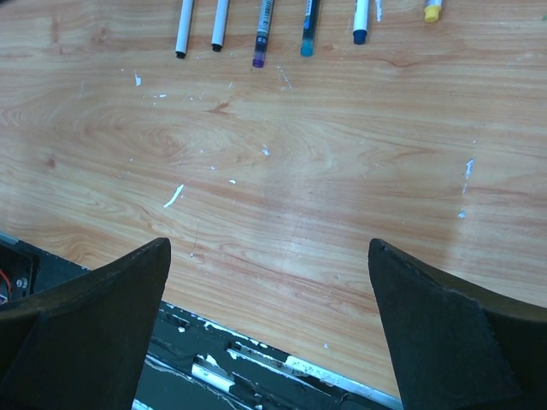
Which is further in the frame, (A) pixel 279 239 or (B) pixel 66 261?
(B) pixel 66 261

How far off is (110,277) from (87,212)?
346 millimetres

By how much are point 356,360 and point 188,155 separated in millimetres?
240

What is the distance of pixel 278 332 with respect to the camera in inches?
11.48

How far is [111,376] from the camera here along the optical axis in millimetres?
96

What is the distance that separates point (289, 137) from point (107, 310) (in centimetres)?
22.1

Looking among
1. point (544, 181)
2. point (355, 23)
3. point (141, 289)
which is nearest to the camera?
point (141, 289)

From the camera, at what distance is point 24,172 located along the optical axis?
17.75 inches

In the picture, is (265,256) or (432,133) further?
(265,256)

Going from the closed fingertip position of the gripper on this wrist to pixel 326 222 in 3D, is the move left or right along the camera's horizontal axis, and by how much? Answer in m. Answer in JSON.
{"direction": "right", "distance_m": 0.052}

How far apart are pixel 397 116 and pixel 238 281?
7.72 inches

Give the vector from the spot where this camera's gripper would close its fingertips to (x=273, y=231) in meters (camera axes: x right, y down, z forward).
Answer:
(0.009, 0.006, 0.144)

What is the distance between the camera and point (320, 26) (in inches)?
10.75

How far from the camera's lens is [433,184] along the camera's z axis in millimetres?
239

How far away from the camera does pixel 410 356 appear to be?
0.106m

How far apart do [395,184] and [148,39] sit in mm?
296

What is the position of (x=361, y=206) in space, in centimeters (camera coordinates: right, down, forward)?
(7.1, 0.3, 26.1)

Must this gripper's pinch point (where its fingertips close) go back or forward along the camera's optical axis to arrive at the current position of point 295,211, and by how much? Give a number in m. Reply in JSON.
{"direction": "forward", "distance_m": 0.135}

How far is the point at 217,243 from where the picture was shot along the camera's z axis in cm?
31.8

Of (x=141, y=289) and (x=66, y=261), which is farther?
(x=66, y=261)

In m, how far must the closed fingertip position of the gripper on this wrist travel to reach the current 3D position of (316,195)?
0.137

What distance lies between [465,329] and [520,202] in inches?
7.34

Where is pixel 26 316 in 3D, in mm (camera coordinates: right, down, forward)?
(-48, 22, 65)

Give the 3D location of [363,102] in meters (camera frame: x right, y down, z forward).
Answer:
(0.072, -0.079, 0.259)

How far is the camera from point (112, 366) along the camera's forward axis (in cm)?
9.6

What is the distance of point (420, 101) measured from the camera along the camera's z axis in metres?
0.242

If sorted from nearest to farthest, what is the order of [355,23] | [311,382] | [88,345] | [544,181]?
[88,345] → [544,181] → [355,23] → [311,382]
